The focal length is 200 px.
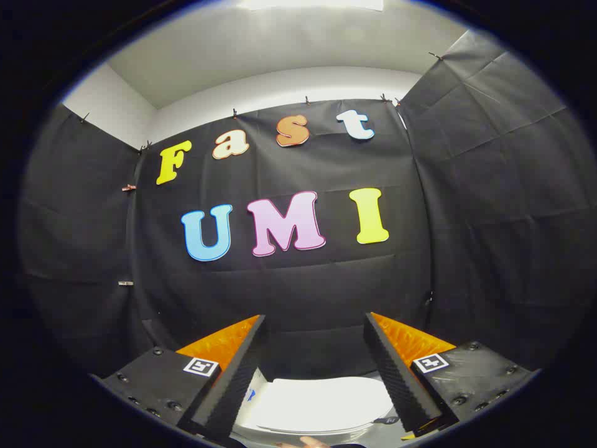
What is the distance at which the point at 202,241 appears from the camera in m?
0.97

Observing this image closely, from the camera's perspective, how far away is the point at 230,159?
109.7cm

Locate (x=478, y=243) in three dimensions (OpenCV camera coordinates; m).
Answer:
(0.739, 0.083, 0.595)

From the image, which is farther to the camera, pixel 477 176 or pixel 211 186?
pixel 211 186

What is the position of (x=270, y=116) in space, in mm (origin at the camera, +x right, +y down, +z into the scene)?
(-206, -828, 1180)

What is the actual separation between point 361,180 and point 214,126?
1099mm

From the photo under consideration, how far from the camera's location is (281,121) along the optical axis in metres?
1.15

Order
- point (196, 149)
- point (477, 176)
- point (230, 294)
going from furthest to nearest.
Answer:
point (196, 149) → point (230, 294) → point (477, 176)

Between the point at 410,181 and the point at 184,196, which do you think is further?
the point at 184,196

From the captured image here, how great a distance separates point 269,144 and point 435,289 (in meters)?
1.28

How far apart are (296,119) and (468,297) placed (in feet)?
4.77

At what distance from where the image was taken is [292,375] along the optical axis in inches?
29.61

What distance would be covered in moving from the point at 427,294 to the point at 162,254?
57.02 inches

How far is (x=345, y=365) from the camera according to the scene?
745 mm

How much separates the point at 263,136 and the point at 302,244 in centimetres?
78.2

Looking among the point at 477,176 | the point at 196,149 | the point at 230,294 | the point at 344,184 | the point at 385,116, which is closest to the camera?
the point at 477,176

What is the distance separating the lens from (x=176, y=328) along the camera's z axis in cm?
86.9

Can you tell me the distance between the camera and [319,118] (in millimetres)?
1118

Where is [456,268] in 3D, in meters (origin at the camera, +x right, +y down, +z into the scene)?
(0.712, 0.225, 0.699)

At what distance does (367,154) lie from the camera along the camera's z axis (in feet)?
3.30

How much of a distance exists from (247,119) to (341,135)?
2.155ft

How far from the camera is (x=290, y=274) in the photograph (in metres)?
0.88

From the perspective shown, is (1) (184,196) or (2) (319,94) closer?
(1) (184,196)
